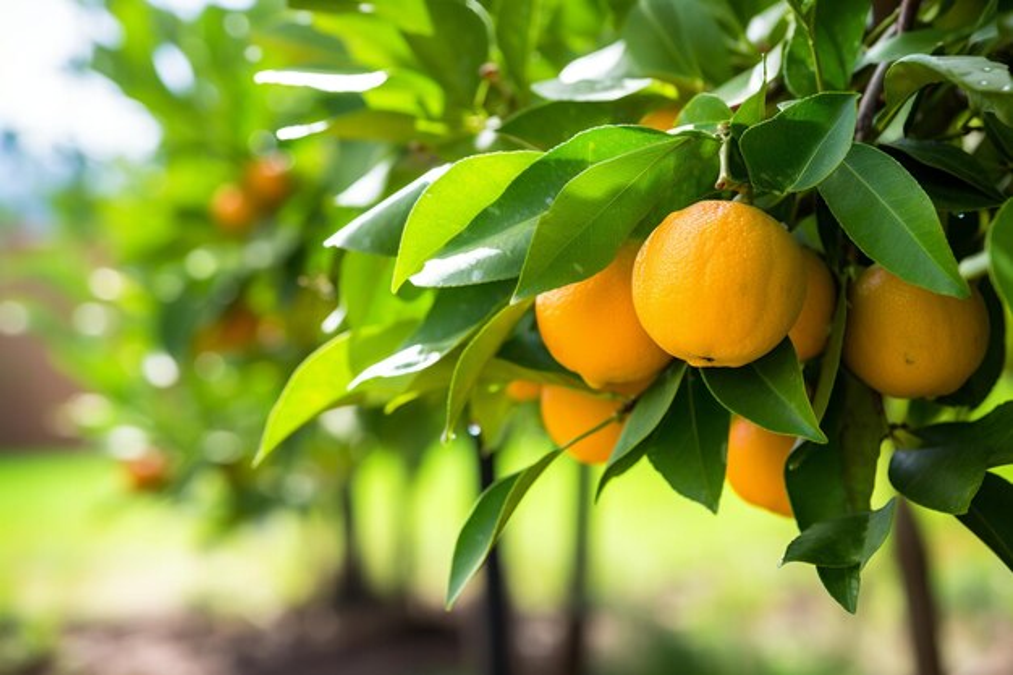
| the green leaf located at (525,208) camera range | 26.2 inches |
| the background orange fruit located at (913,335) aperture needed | 2.4 inches |
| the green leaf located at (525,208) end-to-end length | 4.4 inches |
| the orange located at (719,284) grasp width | 2.8 inches |
